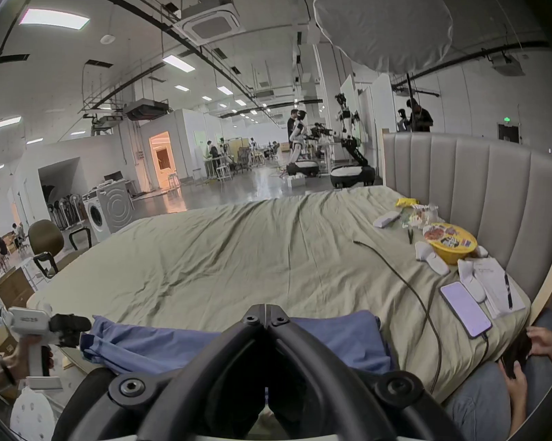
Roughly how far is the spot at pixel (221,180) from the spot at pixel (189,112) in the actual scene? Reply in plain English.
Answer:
Straight-line distance, the spot at pixel (221,180) to the spot at pixel (189,112): 11.3 feet.
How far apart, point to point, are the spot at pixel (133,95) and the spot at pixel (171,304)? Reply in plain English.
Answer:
From the spot at pixel (133,95) to the spot at pixel (171,304) it is 29.5 feet.
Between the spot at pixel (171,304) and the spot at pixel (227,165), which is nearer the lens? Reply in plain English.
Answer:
Between the spot at pixel (227,165) and the spot at pixel (171,304), the lens is nearest to the spot at pixel (171,304).
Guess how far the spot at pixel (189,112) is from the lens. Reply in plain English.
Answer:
The depth of the spot at pixel (189,112) is 21.1 feet.
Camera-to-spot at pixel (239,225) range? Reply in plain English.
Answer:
The depth of the spot at pixel (239,225) is 2.9 feet.
